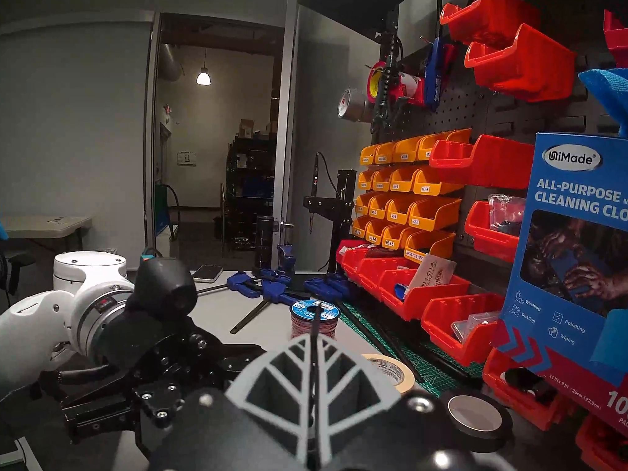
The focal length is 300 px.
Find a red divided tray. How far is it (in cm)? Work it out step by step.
Position in the image: (491, 161)
Edges: (478, 185), (484, 134)
Size in the image = sqrt((484 - 478)**2 + (185 - 134)**2) = 51 px
Actual size ~ 7.8 cm
Distance = focal length * actual size / size in the image = 300 * 7.8 / 51 = 45.9 cm
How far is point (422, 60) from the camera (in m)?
0.76
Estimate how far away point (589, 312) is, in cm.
22.5
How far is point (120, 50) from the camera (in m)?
1.96
